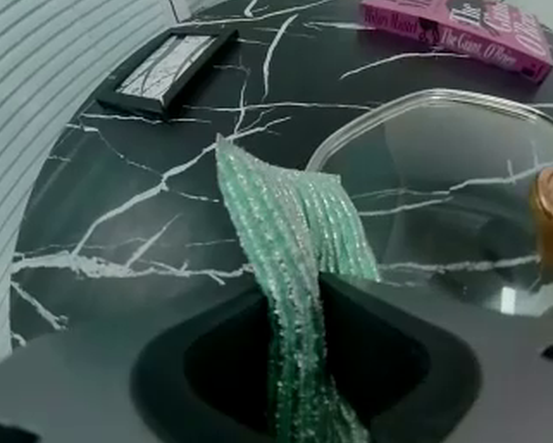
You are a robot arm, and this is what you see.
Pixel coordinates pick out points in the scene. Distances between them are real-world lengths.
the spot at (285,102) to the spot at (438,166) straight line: 5.6 inches
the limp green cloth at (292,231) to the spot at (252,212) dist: 0.7 inches
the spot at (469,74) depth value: 8.0 inches
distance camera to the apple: apple not found
